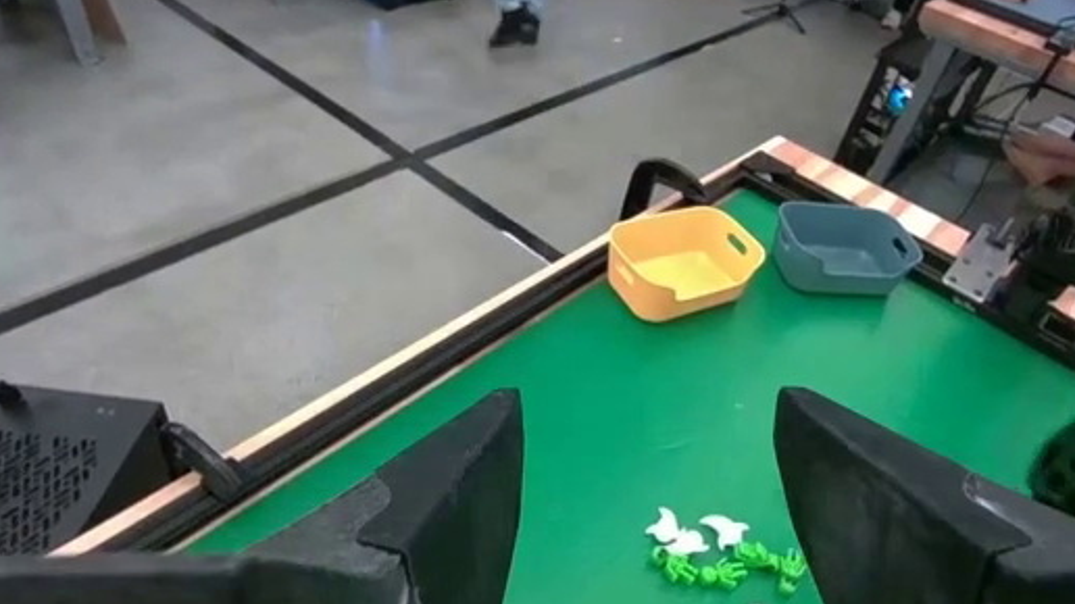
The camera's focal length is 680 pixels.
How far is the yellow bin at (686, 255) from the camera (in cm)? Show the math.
True size ~ 17.6 cm
Opposite edges: (608, 277), (762, 248)
Apparent size = sqrt((762 - 608)**2 + (277 - 248)**2) = 157 px
Distance from the camera = focal length * true size / apparent size = 680 * 17.6 / 157 = 76.2 cm
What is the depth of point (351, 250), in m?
2.084
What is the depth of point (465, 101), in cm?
291.5
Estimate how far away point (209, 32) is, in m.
2.967
